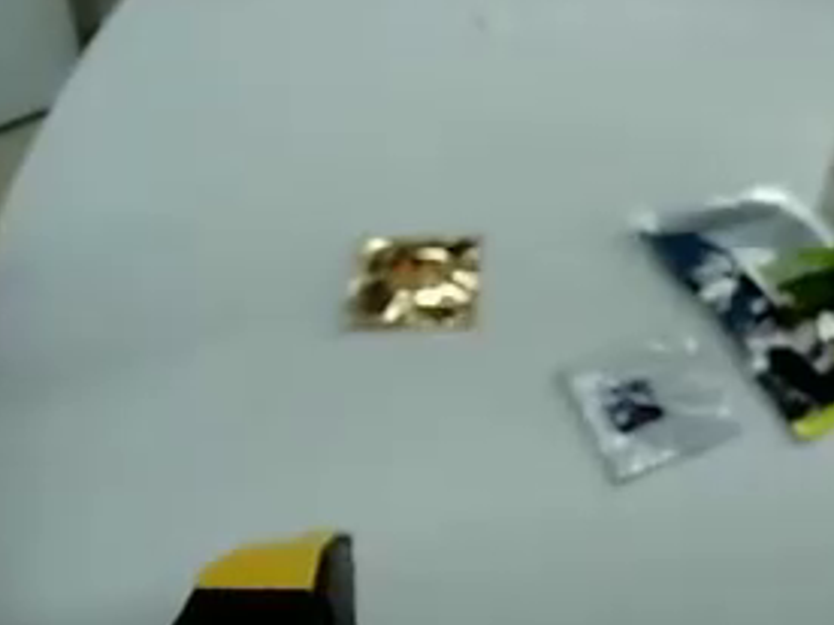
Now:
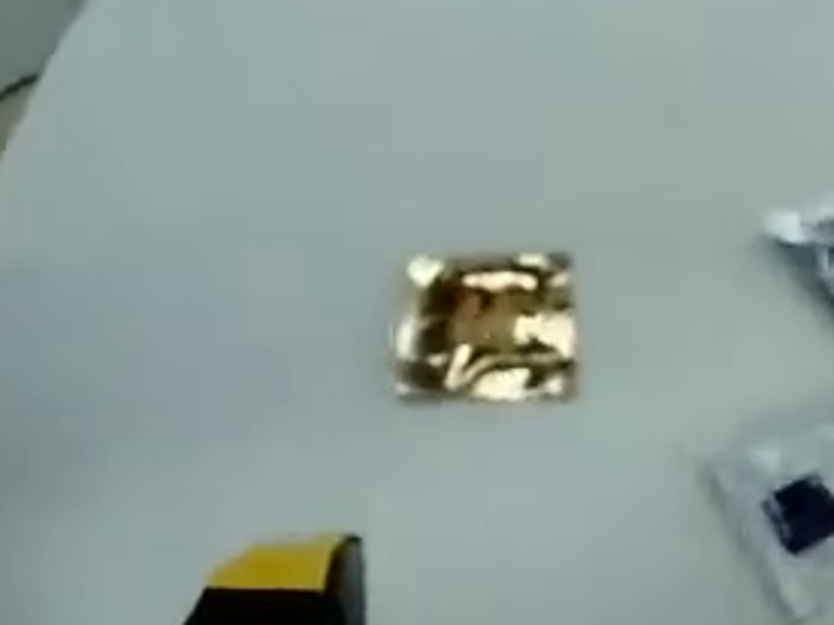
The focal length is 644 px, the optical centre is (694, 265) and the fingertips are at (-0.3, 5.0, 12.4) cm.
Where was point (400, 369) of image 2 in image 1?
[349, 306]
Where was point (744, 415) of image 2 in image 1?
[601, 346]
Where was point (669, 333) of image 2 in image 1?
[549, 289]
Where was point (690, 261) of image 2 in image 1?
[572, 242]
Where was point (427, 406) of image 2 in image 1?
[366, 335]
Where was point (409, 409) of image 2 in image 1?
[352, 338]
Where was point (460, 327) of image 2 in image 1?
[396, 280]
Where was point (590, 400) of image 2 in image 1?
[486, 329]
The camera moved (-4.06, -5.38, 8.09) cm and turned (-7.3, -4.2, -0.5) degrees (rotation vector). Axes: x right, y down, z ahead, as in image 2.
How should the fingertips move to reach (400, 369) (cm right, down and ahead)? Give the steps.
Same point in image 1: (349, 306)
Lens distortion: large, but it mostly cancels out here
Without the rotation = (349, 306) rotated by (7.3, 4.2, 0.5) degrees = (408, 221)
Disparity in y = 221 - 369 = -148 px
Pixels from centre = 221 - 265 = -44 px
Depth = (focal length * move down - pixels from centre * move ahead) / disparity = (644 * (-5.38) - (-44) * 8.09) / (-148) = (-3464.72 - (-355.96)) / (-148) = -3108.76 / (-148) = 21.0 cm
Right of the camera ~ -10.6 cm
Down from the camera ~ 3.7 cm
From the fingertips = (right, down, depth) - fingertips = (-10.6, 3.7, 21.0) - (-0.3, 5.0, 12.4) = (-10.3, -1.3, 8.6) cm
Would closing now pinch that exact spot? no
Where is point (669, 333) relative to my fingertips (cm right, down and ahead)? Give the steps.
Same point in image 1: (549, 289)
Lens distortion: small
Without the rotation = (549, 289) rotated by (7.3, 4.2, 0.5) degrees = (598, 206)
Disparity in y = 206 - 333 = -127 px
Pixels from centre = 206 - 265 = -59 px
Depth = (focal length * move down - pixels from centre * move ahead) / disparity = (644 * (-5.38) - (-59) * 8.09) / (-127) = (-3464.72 - (-477.31)) / (-127) = -2987.41 / (-127) = 23.5 cm
Right of the camera = (x - centre x) * depth / focal length = (669 - 694) * 23.5 / 644 = -0.9 cm
Down from the camera = (y - centre y) * depth / focal length = (333 - 265) * 23.5 / 644 = 2.5 cm
From the fingertips = (right, down, depth) - fingertips = (-0.9, 2.5, 23.5) - (-0.3, 5.0, 12.4) = (-0.6, -2.5, 11.1) cm
Would closing now pinch that exact spot? no
